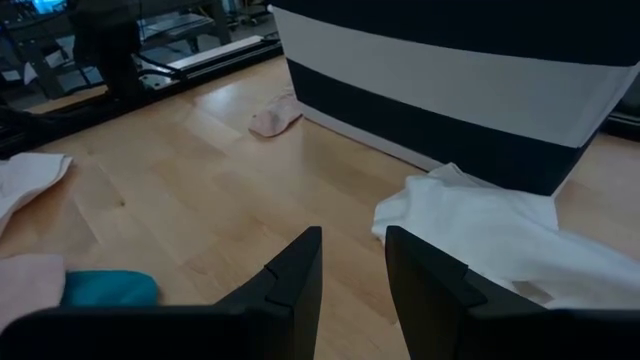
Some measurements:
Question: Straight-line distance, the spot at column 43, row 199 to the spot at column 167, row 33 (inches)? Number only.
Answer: 91.2

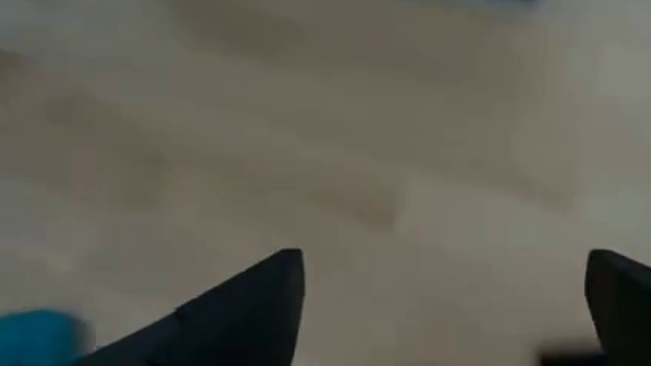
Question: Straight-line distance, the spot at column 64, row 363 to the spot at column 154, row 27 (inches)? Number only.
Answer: 9.7

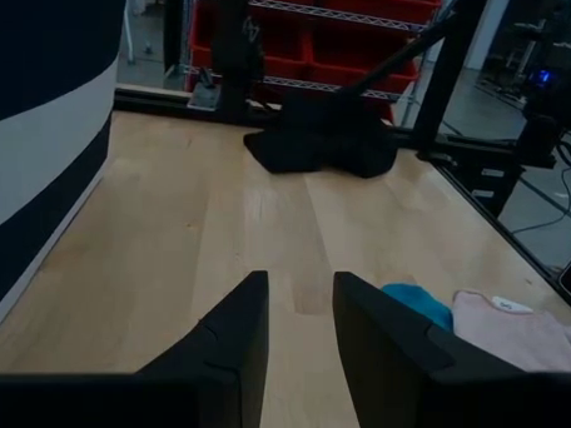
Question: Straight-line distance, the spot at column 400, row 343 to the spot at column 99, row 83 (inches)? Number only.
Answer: 13.5

